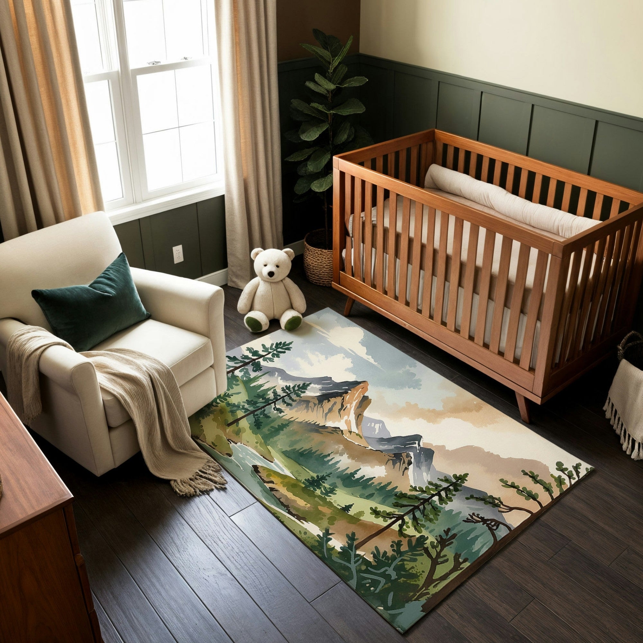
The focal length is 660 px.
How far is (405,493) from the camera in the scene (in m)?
2.43

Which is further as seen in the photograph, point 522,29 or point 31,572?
point 522,29

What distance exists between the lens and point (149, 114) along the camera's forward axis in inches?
131

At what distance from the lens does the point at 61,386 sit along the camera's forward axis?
224cm

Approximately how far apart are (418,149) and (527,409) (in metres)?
1.62

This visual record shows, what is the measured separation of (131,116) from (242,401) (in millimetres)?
1514

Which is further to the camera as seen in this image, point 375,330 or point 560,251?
point 375,330

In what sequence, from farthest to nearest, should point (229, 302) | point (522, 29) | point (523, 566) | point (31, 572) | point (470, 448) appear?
point (229, 302), point (522, 29), point (470, 448), point (523, 566), point (31, 572)

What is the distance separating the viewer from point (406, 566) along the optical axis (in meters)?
2.15

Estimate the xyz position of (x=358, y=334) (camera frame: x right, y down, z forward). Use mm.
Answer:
(190, 66, 3393)

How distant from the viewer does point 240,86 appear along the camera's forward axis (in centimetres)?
344

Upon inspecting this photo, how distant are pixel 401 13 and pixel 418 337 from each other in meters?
1.85

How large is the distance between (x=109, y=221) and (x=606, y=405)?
90.8 inches

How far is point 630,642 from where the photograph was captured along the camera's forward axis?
1.91 metres

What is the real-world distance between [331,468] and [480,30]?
7.67 feet

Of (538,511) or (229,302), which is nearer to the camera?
(538,511)

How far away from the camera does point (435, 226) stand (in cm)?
291

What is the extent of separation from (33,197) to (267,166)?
1303 mm

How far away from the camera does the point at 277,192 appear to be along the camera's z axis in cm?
382

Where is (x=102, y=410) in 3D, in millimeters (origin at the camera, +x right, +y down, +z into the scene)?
(-765, 310, 2293)

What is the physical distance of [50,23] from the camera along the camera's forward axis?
8.87 feet

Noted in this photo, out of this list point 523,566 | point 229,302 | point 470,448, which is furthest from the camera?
point 229,302

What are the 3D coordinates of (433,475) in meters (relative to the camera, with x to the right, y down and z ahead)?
(0.43, 0.59, 2.51)
